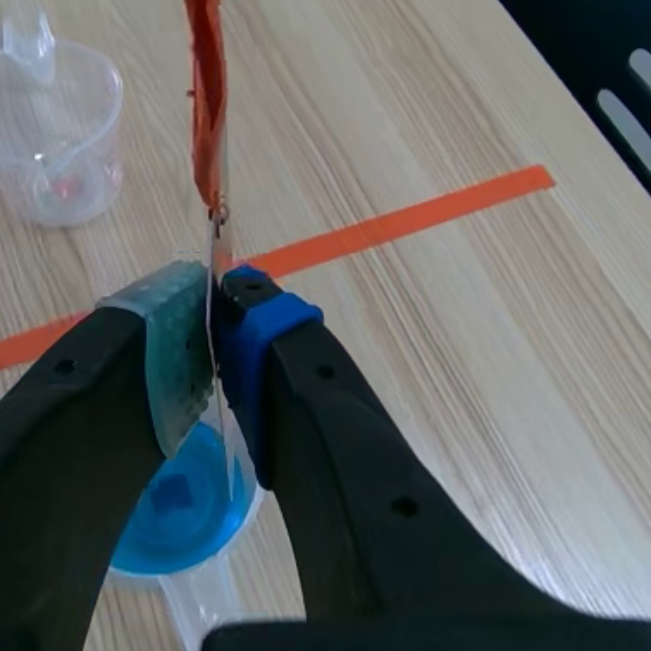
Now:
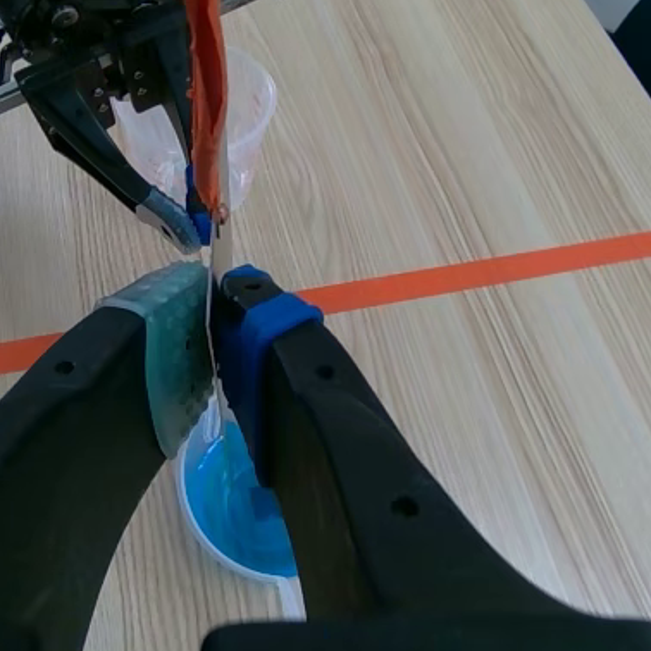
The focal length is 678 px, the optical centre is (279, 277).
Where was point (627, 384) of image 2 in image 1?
[518, 324]
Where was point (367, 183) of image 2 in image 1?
[244, 159]
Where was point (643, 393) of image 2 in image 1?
[534, 330]
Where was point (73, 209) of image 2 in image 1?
out of view
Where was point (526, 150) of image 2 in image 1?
[402, 103]
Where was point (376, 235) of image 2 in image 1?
[257, 211]
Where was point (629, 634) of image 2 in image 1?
on the gripper
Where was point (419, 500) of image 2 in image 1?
on the gripper
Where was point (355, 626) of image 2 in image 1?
on the gripper
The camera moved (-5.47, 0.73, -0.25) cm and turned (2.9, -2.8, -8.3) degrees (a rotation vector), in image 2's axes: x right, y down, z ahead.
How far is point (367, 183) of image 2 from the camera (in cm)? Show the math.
Same point in image 1: (244, 159)
Lens distortion: small
Without the rotation = (244, 159) rotated by (-2.9, 2.8, 8.3) degrees = (292, 193)
Shift in x = 292 - 367 = -75 px
Pixels from centre = 292 - 279 = 13 px
Depth = (focal length * move right - pixels from centre * move ahead) / shift = (678 * (-5.47) - 13 * (-0.25)) / (-75) = (-3708.66 - (-3.25)) / (-75) = -3705.41 / (-75) = 49.4 cm
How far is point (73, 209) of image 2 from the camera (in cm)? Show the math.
Same point in image 1: out of view, so can't triangulate
Depth ~ 45.8 cm
